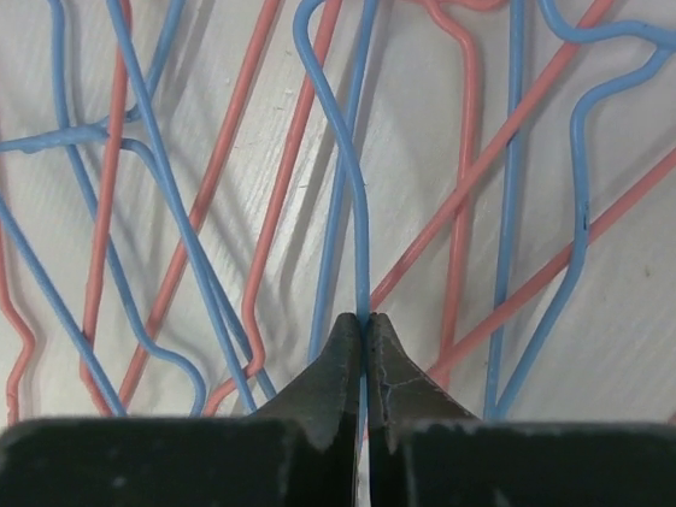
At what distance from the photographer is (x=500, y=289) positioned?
0.164 m

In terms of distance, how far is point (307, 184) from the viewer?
176mm

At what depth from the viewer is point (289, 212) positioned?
7.07 inches

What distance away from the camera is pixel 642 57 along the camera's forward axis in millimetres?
143

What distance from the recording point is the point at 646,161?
0.484ft

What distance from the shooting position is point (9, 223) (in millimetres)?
209

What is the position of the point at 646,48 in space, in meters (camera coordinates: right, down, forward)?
(0.088, -0.058, 0.143)

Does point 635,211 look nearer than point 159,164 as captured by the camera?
Yes

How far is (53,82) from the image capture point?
0.193 meters

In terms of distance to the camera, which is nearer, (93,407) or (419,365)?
(419,365)

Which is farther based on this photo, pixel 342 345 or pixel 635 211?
pixel 635 211

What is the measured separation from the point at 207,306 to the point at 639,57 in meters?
0.157

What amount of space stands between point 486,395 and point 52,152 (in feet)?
0.591

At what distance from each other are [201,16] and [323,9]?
4.2cm

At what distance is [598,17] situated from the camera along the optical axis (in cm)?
14.4

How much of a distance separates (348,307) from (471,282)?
0.043 meters

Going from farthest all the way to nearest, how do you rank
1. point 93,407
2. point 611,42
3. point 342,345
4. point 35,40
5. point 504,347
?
point 93,407, point 35,40, point 504,347, point 611,42, point 342,345

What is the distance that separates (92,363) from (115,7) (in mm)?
129

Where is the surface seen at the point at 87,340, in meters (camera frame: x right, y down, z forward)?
(-0.098, 0.034, 0.209)

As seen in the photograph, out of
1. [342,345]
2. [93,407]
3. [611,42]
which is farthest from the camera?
[93,407]

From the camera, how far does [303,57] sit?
0.163 meters

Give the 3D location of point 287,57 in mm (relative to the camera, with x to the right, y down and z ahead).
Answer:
(-16, -63, 170)

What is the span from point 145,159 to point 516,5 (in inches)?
5.08
